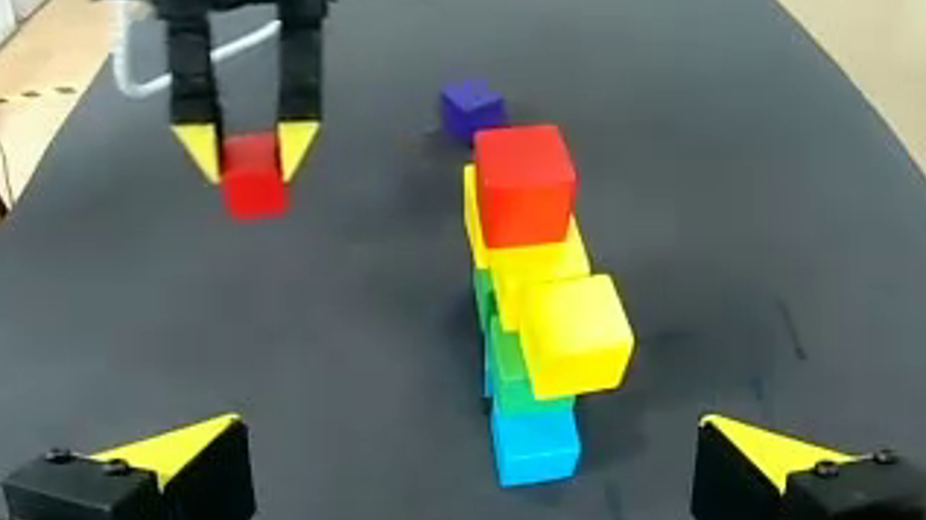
In the real world, how wide is the yellow cube seen at (576, 334)? [cm] Number only. 3.4
